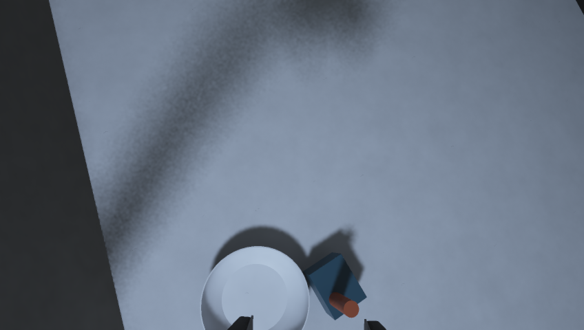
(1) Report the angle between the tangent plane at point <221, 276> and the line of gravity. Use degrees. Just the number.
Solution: 54
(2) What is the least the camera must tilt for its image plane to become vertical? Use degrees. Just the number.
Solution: 74
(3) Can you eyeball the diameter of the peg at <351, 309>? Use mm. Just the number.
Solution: 20
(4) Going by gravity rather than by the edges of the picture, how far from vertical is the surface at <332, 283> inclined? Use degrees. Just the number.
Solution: 90
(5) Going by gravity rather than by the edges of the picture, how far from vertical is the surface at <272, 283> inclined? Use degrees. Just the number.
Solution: 90
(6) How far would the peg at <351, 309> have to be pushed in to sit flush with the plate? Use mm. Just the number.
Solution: 68
